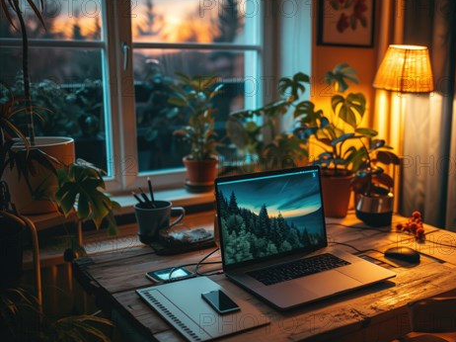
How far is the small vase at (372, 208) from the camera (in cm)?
212.9
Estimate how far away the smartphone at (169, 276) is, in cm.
162.2
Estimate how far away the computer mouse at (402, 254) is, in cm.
178.0
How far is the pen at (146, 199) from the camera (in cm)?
196.8
